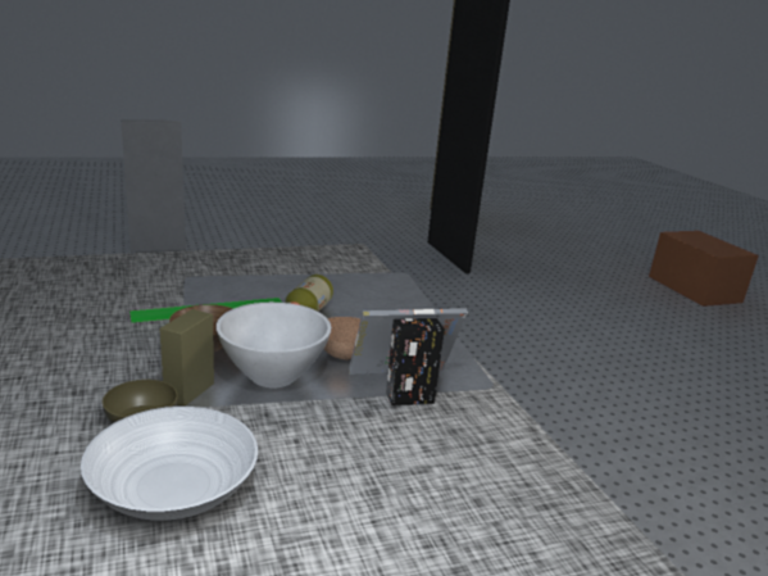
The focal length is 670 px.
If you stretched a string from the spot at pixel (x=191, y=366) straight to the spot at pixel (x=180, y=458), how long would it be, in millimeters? about 135 millimetres
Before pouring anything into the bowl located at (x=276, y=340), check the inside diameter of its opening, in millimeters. about 143 millimetres
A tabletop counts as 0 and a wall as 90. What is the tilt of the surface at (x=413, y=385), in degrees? about 90°
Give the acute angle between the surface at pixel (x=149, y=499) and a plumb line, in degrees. about 89°
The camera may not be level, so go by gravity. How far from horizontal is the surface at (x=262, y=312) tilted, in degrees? about 74°
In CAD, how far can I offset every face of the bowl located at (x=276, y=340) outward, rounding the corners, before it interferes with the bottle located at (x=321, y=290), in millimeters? about 81 millimetres
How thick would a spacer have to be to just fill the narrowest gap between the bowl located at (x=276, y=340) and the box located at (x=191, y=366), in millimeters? about 6 millimetres
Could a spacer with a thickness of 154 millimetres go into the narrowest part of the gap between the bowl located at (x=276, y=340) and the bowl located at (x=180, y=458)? no
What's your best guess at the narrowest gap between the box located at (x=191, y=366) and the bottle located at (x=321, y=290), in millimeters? about 200 millimetres
